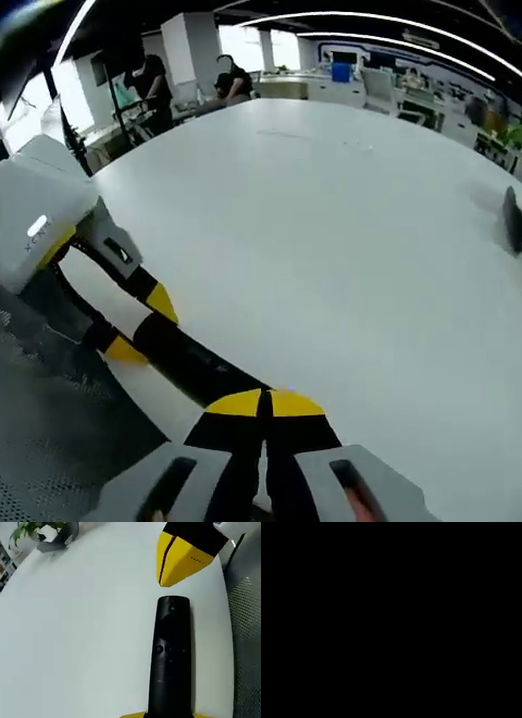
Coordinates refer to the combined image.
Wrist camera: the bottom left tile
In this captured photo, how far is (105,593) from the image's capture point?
0.707ft

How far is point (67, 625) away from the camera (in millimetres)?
207

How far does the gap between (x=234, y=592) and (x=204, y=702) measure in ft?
0.499

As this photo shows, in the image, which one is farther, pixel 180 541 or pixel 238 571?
pixel 238 571

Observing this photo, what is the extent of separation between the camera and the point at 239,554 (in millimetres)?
149

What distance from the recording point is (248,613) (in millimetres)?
128

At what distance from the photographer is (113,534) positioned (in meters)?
0.349

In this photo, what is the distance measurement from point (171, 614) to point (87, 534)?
466mm

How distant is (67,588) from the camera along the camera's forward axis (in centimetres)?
26.2

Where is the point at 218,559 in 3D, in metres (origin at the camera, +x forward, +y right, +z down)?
(0.198, 0.142, -0.114)

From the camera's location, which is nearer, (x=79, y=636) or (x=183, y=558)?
(x=183, y=558)

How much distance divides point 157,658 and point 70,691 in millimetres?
118

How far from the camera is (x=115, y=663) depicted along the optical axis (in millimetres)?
152

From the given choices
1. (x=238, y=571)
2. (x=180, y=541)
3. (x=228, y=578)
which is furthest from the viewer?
(x=228, y=578)

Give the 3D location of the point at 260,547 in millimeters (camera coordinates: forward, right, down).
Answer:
(110, 155, -109)

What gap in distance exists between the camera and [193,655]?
0.430 ft

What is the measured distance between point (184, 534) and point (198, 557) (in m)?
0.020
